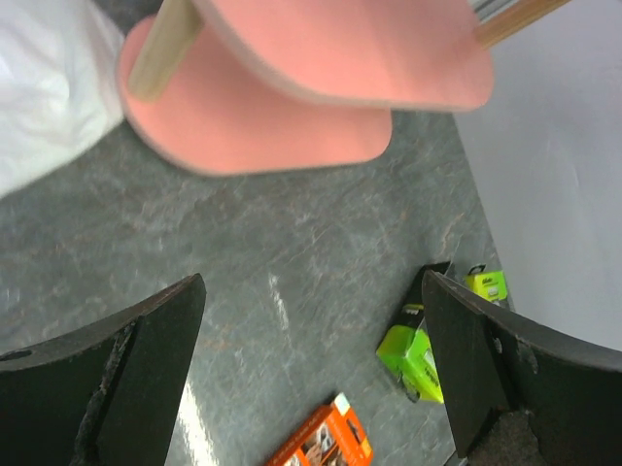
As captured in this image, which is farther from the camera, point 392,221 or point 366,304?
point 392,221

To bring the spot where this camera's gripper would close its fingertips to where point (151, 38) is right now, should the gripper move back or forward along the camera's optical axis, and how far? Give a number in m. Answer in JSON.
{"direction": "forward", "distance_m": 0.143}

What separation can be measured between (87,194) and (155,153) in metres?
0.076

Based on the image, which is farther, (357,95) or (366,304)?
(366,304)

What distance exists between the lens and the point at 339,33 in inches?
11.53

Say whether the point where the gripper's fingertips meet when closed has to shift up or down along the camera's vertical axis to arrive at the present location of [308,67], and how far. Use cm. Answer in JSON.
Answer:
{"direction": "up", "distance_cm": 13.5}

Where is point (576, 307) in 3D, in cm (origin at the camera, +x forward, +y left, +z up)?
(73.4, -50.7, -14.2)

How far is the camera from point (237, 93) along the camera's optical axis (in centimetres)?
42.6

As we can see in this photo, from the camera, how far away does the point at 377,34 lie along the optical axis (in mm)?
324

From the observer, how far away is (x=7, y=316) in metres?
0.287

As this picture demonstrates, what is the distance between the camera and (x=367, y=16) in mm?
322

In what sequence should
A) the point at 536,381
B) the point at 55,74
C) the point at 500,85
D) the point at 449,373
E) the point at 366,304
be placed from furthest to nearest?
the point at 500,85 → the point at 366,304 → the point at 55,74 → the point at 449,373 → the point at 536,381

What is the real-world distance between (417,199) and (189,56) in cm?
41.6

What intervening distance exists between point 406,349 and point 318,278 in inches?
5.70

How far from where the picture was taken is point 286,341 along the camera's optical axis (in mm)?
434

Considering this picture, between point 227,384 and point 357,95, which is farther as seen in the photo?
point 227,384

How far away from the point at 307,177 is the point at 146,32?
240 mm

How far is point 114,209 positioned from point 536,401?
1.193 feet

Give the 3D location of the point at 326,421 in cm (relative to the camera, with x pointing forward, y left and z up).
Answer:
(41.5, -1.0, -20.5)

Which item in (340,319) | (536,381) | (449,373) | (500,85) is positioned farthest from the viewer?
(500,85)

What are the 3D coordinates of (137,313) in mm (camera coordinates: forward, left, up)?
(102, 48, -21)

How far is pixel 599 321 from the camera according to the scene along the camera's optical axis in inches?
28.10

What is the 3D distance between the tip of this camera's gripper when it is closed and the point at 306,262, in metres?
0.326

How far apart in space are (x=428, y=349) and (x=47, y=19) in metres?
0.542

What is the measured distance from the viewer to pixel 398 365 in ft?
1.624

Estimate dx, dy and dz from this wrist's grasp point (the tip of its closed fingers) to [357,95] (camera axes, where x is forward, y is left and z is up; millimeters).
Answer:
(143, -33, 125)

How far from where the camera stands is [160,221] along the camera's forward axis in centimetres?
37.4
